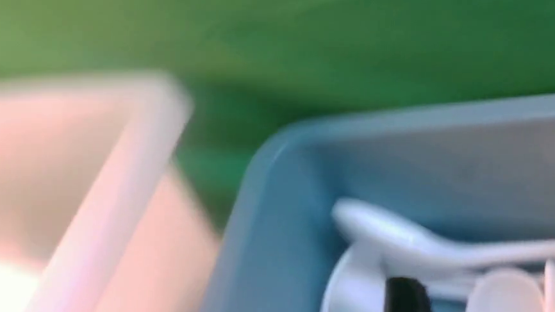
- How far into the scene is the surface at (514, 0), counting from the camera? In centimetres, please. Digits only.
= 22.6
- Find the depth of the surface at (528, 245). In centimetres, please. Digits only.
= 24.6
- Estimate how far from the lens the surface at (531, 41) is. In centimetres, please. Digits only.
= 23.5
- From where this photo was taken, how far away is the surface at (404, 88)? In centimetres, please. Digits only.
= 26.9
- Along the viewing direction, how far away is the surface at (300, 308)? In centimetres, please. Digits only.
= 26.8
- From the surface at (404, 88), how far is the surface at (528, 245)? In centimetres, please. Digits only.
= 9.0
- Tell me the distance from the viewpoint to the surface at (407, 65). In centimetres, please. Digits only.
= 26.0
